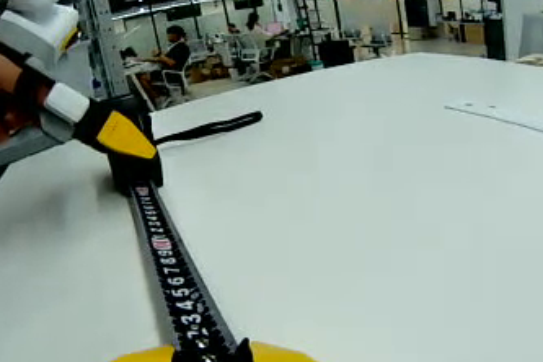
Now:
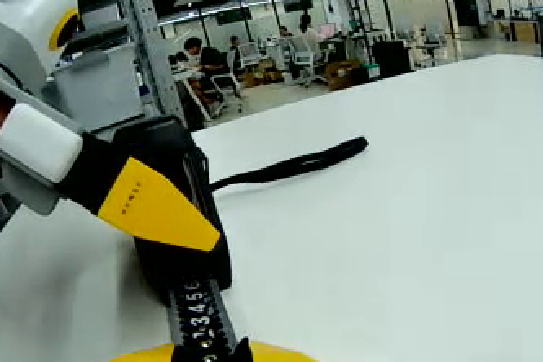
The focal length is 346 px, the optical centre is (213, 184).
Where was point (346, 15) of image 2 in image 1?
[294, 14]
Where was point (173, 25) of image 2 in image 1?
[124, 20]
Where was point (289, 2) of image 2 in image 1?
[239, 0]
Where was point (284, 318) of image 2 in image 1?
[189, 193]
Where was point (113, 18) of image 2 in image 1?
hidden
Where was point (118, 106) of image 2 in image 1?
hidden
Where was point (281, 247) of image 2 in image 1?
[192, 168]
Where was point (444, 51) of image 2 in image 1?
[390, 50]
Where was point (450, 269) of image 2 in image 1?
[284, 170]
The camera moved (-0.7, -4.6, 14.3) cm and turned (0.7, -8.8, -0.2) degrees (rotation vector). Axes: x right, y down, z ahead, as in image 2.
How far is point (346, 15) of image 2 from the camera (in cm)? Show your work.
Match in image 1: (294, 14)
Lens distortion: too large to triangulate
Depth ≈ 510.6 cm
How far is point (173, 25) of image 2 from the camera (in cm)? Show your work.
Match in image 1: (124, 20)
Lens distortion: too large to triangulate
Depth ≈ 546.3 cm
